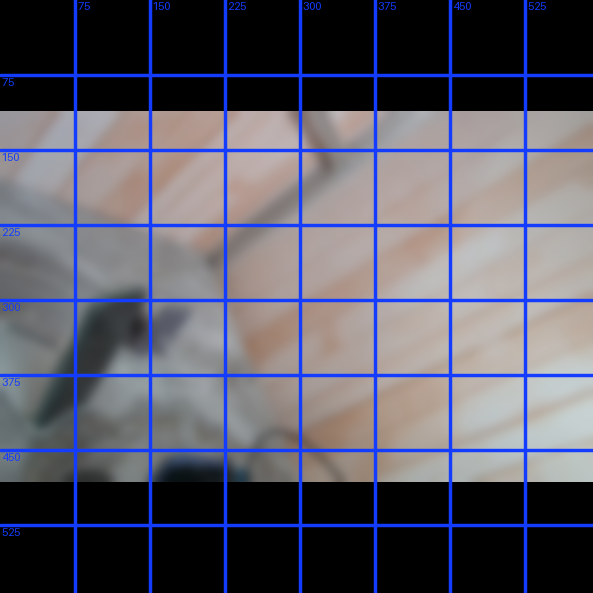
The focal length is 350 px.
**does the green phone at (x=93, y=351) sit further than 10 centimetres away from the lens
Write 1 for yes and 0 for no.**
1

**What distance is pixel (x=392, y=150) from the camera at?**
78.4 centimetres.

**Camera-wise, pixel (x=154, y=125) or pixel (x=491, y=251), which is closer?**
Pixel (x=154, y=125).

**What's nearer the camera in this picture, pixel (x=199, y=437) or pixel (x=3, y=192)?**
Pixel (x=3, y=192).

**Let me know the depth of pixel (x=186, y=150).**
56.4 centimetres.

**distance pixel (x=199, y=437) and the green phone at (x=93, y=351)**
26.6 centimetres.

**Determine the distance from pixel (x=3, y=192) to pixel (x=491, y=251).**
80.5 centimetres.

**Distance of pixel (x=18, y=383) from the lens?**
31.2 centimetres.

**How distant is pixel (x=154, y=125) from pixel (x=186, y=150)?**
7.5 centimetres.

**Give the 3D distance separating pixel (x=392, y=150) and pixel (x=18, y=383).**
76.1 centimetres.

